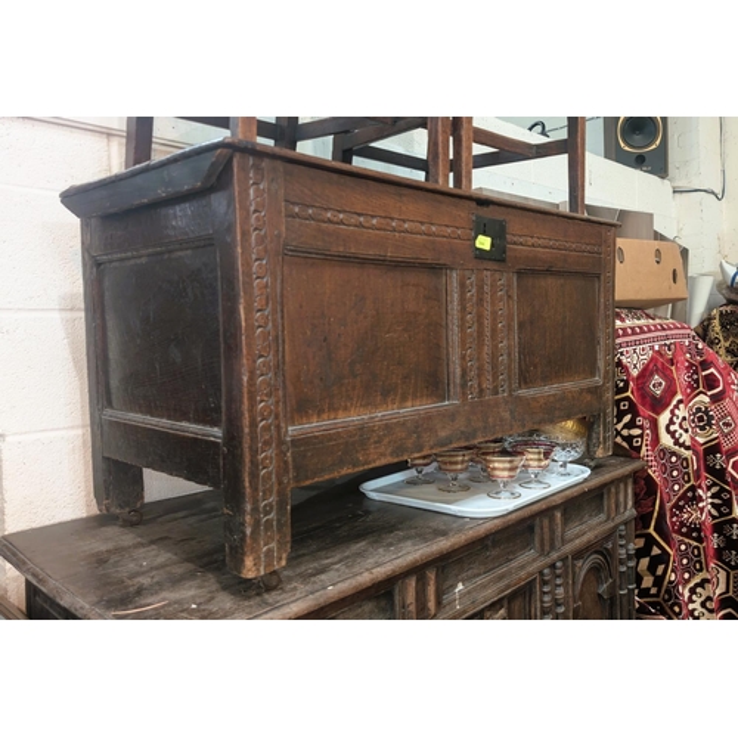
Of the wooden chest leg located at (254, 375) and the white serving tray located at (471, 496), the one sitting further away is the white serving tray.
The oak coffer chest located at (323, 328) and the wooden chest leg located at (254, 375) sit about 0.5 feet from each other.
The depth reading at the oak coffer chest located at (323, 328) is 5.1 feet.
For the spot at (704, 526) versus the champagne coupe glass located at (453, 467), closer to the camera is the champagne coupe glass located at (453, 467).
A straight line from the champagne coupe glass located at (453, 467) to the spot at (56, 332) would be 2.6 feet long.
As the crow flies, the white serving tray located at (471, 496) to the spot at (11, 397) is 2.8 feet.
